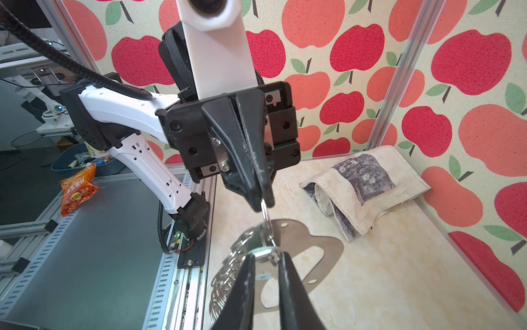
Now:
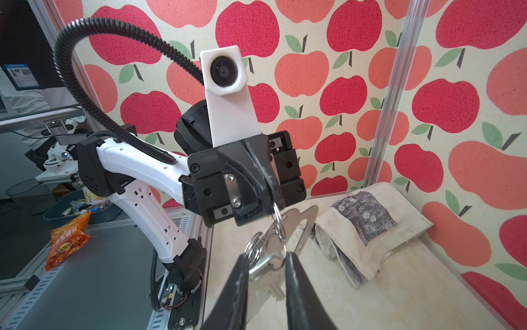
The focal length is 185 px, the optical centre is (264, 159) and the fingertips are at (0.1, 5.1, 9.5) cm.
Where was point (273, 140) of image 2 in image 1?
[270, 93]
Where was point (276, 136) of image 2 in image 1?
[275, 88]
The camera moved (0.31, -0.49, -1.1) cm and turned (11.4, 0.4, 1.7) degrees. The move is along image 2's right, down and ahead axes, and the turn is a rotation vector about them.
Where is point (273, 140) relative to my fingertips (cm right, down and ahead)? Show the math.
In image 1: (270, 93)
Lens distortion: small, but non-square pixels can throw off triangulation
Estimated depth ~ 16.8 cm
Right of the camera = (x - centre x) * depth / focal length = (273 - 264) * 16.8 / 185 = 0.8 cm
Down from the camera = (y - centre y) * depth / focal length = (140 - 159) * 16.8 / 185 = -1.7 cm
From the fingertips = (right, down, depth) - fingertips = (0.8, -1.7, 16.8) - (0.1, 5.1, 9.5) = (0.7, -6.8, 7.3) cm
If I closed now, would that point be between the fingertips? no
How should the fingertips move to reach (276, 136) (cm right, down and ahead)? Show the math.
In image 1: (275, 88)
Lens distortion: small, but non-square pixels can throw off triangulation
Estimated depth ~ 16.8 cm
Right of the camera ~ 1.1 cm
Down from the camera ~ -1.9 cm
From the fingertips = (right, down, depth) - fingertips = (1.1, -1.9, 16.8) - (0.1, 5.1, 9.5) = (1.0, -7.0, 7.3) cm
If I closed now, would that point be between the fingertips? no
